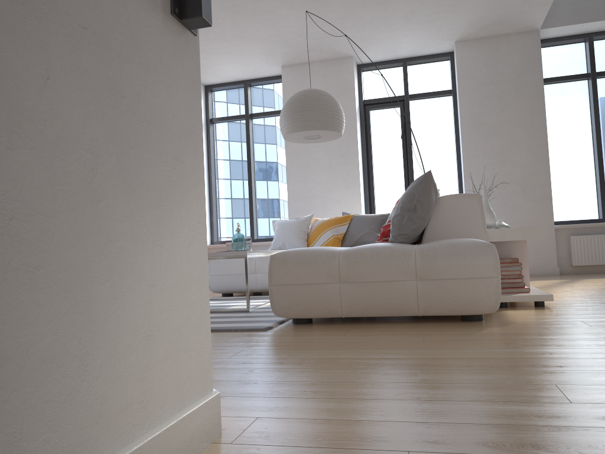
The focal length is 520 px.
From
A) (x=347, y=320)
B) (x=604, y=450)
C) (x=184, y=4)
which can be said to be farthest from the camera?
(x=347, y=320)

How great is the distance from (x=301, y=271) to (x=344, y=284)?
250 mm

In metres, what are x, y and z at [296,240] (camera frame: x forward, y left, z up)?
(5.78, 0.07, -0.15)

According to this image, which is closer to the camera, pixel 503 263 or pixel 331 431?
pixel 331 431

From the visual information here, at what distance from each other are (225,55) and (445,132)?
10.1ft

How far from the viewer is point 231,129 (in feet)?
25.8

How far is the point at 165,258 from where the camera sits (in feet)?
3.32

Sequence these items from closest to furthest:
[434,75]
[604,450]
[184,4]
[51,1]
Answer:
1. [51,1]
2. [604,450]
3. [184,4]
4. [434,75]

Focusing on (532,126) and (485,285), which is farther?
(532,126)

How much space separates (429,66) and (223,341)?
582 cm

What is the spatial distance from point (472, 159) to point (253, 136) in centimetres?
315

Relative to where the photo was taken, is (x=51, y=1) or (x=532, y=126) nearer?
(x=51, y=1)

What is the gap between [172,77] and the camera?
1089 millimetres

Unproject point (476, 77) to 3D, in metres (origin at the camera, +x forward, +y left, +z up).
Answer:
(6.57, -2.18, 1.88)

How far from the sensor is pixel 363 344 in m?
2.25

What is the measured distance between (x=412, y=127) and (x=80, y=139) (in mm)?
6783

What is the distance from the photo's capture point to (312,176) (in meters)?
7.04

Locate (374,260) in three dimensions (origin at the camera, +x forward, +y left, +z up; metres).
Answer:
(2.82, -0.39, -0.18)

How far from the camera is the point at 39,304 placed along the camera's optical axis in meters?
0.69

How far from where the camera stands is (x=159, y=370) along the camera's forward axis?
97 cm

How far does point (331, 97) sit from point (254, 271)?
186 centimetres

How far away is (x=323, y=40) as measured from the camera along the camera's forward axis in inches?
252

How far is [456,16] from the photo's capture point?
594 cm
